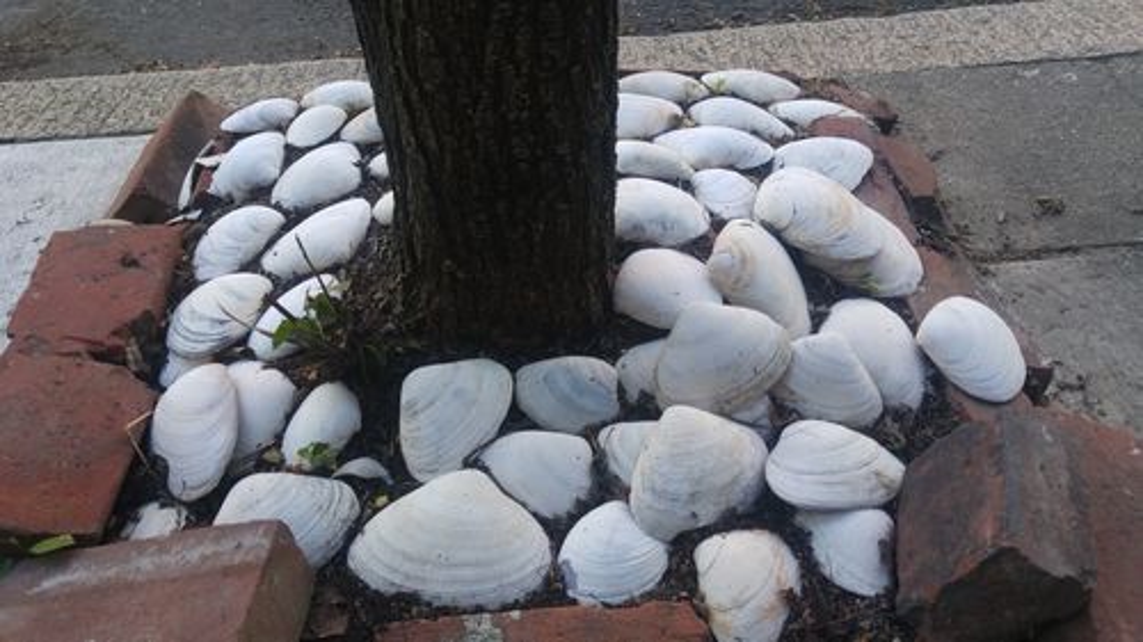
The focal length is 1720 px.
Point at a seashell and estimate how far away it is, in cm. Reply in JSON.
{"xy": [453, 544], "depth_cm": 115.8}
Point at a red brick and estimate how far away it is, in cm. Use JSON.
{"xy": [97, 291], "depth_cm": 136.5}
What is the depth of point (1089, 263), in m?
1.582
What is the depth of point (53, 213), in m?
1.723
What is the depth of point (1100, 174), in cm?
170.2
